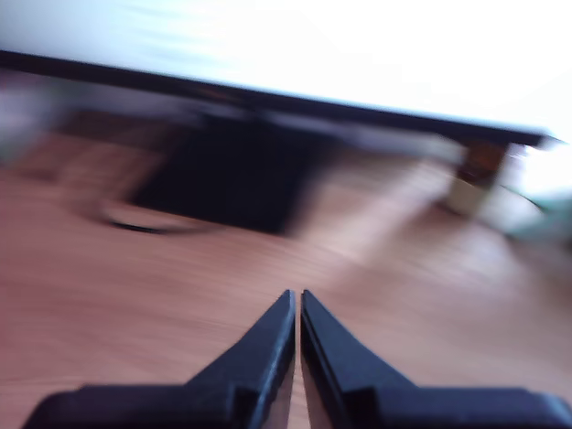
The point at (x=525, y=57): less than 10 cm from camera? No.
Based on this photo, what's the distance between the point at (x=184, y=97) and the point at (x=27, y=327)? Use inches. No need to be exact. 9 in.
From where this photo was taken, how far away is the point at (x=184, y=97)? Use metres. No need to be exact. 0.37 m.
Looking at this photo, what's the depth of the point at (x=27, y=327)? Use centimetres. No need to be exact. 32 cm.
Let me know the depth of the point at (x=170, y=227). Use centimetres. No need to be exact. 40 cm.
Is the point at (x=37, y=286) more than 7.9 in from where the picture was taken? Yes.
